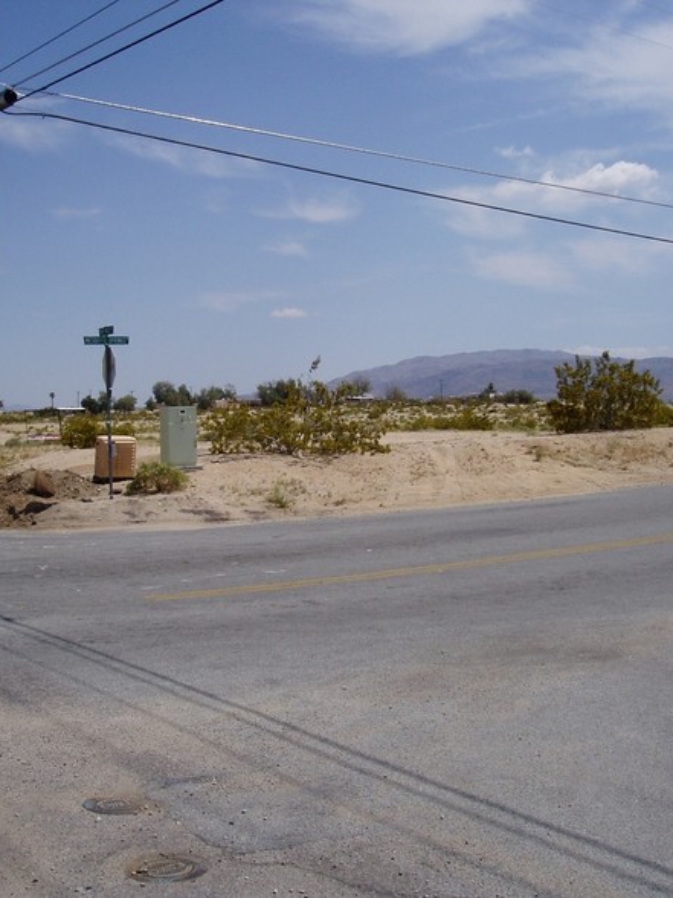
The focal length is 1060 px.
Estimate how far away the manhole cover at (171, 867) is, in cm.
493.4
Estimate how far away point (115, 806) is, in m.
5.64
